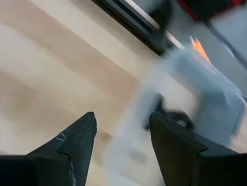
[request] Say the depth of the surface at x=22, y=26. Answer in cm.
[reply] 18.8 cm
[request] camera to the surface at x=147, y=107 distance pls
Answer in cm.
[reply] 24.9 cm
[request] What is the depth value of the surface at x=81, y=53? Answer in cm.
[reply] 21.6 cm
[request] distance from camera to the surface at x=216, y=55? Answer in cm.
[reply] 150.2 cm
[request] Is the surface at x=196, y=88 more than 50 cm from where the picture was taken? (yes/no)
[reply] no
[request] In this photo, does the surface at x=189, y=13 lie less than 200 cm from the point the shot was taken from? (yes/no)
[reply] yes
